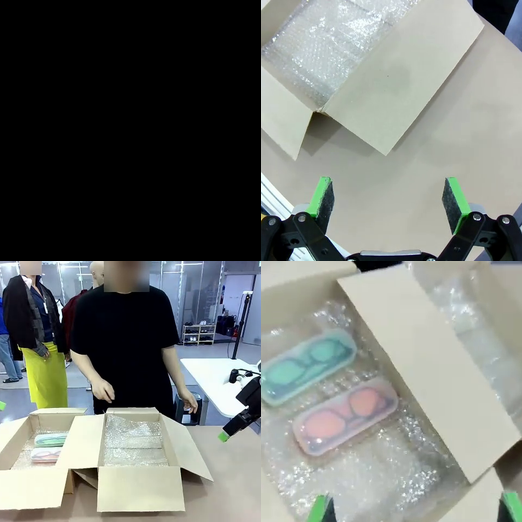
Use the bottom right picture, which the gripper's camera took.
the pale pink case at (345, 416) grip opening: 0.066 m
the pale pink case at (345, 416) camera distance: 0.423 m
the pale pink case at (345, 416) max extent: 0.165 m
